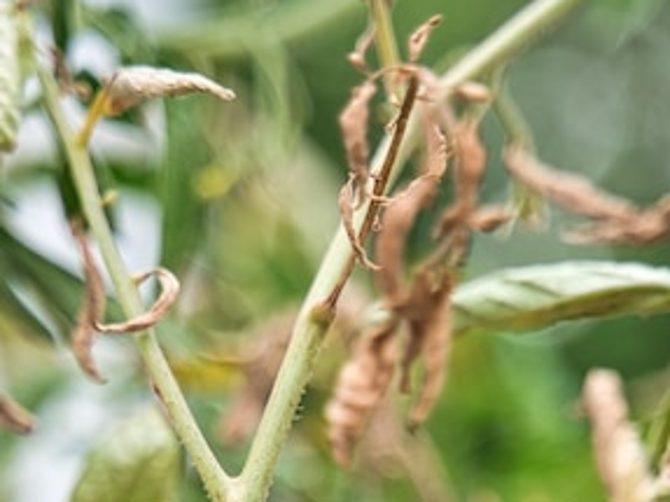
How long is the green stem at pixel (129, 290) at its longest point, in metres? 0.086
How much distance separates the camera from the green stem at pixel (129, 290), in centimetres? 48.2
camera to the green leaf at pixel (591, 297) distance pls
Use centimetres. 51.4
